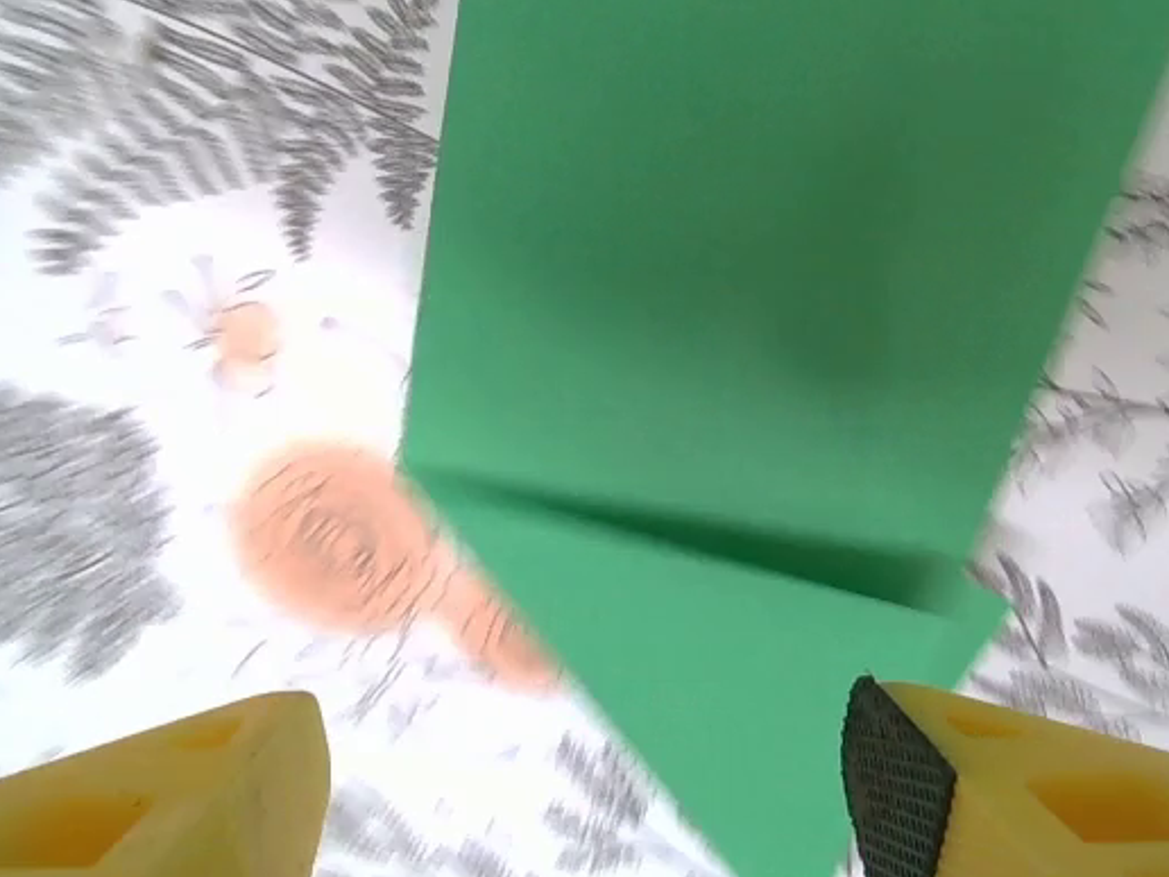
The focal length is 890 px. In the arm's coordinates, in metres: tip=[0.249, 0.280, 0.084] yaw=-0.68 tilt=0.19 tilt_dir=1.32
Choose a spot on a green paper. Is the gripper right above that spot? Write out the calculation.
Green paper: pixel (794, 112)
Spot straight below the gripper: (616, 492)
Offset right in the picture ≈ 0.027 m
Offset up in the picture ≈ 0.063 m
Picture right, in the arm's axes = (cos(yaw), sin(yaw)) = (cos(-0.68), sin(-0.68)) = (0.778, -0.629)
Picture up, in the arm's axes = (-sin(yaw), cos(yaw)) = (0.629, 0.778)
Move = offset right · picture right + offset up · picture up = 0.027 · (0.778, -0.629) + 0.063 · (0.629, 0.778) = (0.061, 0.032) m
New position = tip + move = (0.249, 0.280) + (0.061, 0.032) = (0.310, 0.312) m
Length of the move = √(0.061² + 0.032²) = 0.069 m
Lined up (within 0.02 m)? 0.069 ≥ 0.02, so no
